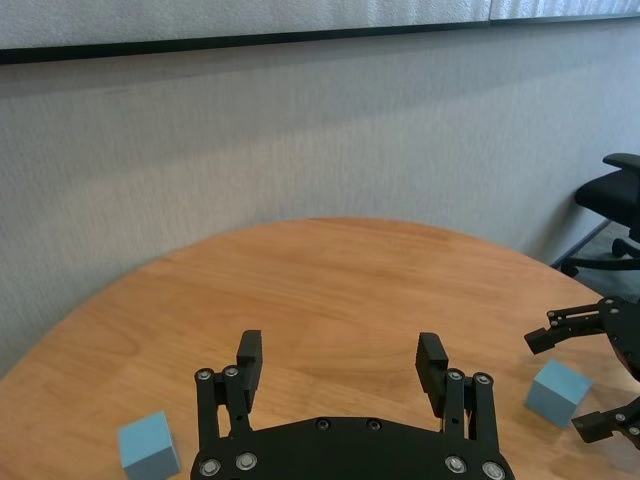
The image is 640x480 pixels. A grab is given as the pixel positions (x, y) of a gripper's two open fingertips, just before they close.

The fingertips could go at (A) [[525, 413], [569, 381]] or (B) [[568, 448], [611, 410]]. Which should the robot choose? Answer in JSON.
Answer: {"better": "A", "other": "slips"}

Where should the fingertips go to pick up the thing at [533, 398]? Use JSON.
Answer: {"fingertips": [[526, 378], [586, 427]]}

